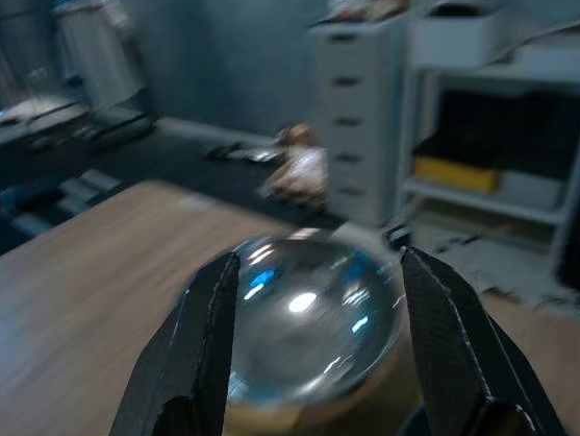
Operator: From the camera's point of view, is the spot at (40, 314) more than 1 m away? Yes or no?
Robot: no
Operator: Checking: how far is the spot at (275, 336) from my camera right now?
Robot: roughly 0.328 m
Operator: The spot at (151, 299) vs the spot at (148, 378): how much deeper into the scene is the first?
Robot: roughly 0.389 m
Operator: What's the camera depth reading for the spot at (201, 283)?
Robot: roughly 0.086 m
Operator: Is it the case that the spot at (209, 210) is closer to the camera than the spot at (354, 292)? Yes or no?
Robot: no
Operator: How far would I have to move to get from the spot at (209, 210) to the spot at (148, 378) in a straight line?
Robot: roughly 0.549 m
